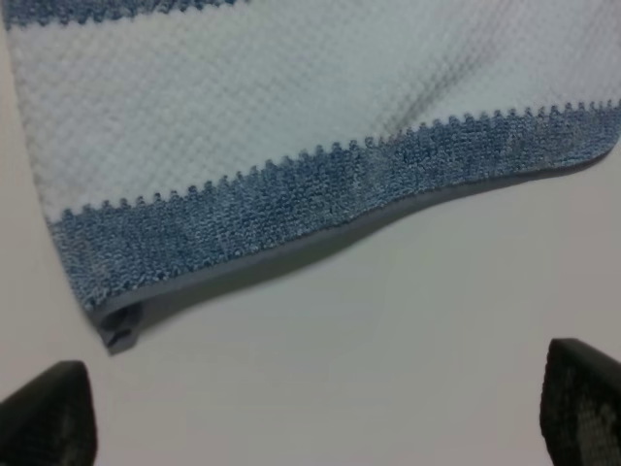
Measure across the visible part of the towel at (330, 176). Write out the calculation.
True size ≈ 27.4 cm
Opposite edges: (34, 176), (533, 176)
Apparent size = 533 − 34 = 499 px
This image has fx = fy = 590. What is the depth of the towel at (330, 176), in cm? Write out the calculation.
Distance = focal length × true size / apparent size = 590 × 27.4 / 499 = 32.4 cm
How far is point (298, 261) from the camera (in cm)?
32.3
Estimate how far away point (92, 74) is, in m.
0.289
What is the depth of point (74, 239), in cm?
27.9
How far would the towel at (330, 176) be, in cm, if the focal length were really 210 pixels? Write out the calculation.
Distance = focal length × true size / apparent size = 210 × 27.4 / 499 = 11.5 cm
